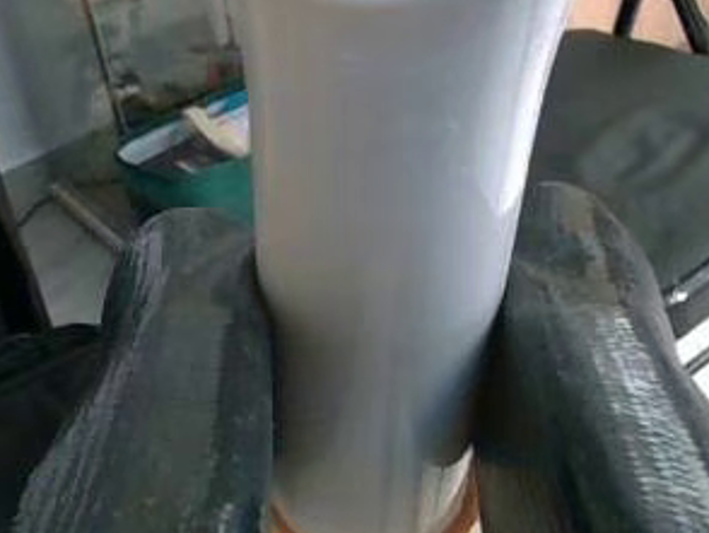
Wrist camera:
Looking at pixel (522, 278) and pixel (676, 215), the one further back is pixel (676, 215).
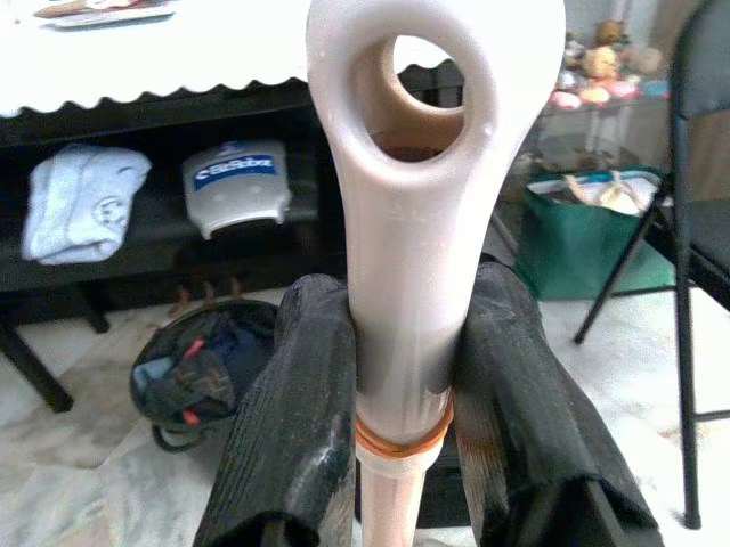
Looking at pixel (163, 30) and pixel (405, 135), the one further back is pixel (163, 30).
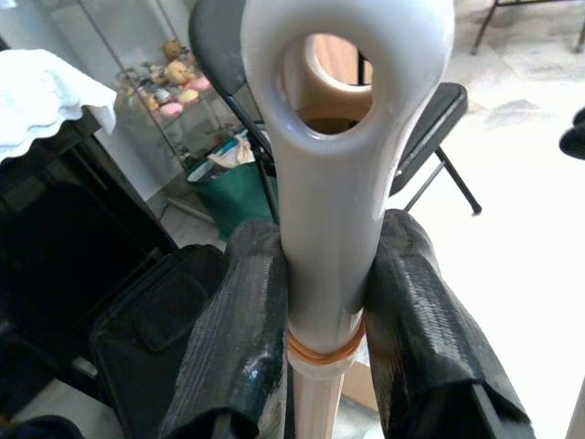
Looking at pixel (23, 133) and pixel (304, 292), the one further back is pixel (23, 133).
